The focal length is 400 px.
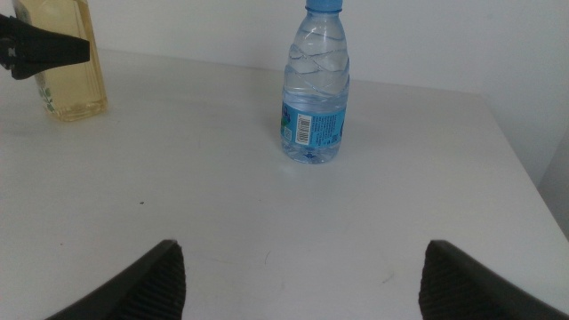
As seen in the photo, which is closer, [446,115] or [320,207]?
[320,207]

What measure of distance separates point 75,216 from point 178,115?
19.5 centimetres

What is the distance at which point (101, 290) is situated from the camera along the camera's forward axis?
85 millimetres

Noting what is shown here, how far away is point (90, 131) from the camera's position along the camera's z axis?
45.4cm

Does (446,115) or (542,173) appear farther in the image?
(542,173)

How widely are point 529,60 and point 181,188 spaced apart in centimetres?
51.0

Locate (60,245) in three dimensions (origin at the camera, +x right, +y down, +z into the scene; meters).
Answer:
(-0.173, 0.066, 0.312)

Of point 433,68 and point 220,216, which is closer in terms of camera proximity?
point 220,216

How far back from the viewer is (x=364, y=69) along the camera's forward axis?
61.5 cm

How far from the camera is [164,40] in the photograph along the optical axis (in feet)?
2.097

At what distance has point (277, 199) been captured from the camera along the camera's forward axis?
376mm

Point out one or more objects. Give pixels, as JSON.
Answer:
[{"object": "water bottle", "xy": [316, 89]}]

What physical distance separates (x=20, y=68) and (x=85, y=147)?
3.75 inches

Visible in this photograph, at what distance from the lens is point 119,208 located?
35.2cm

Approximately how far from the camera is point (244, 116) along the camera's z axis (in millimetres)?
509

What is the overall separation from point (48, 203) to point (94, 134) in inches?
4.62

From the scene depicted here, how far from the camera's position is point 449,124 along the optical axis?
0.530 m

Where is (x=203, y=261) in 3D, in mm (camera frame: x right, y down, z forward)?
(-62, 78, 308)
